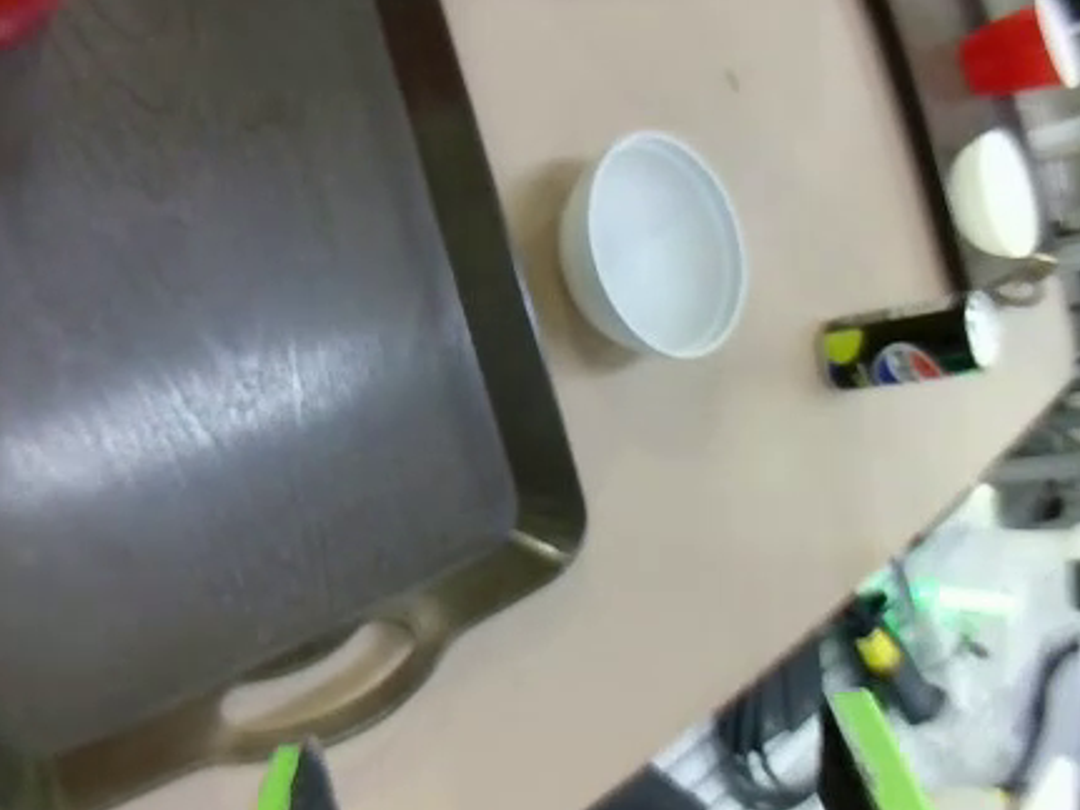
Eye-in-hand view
After a left-right mirror of this image, would the red cup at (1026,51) sit in the right or left half? Left
Suppose the red cup gets flicked horizontally so it leaves the picture as soon as possible. Does it go right or left? Right
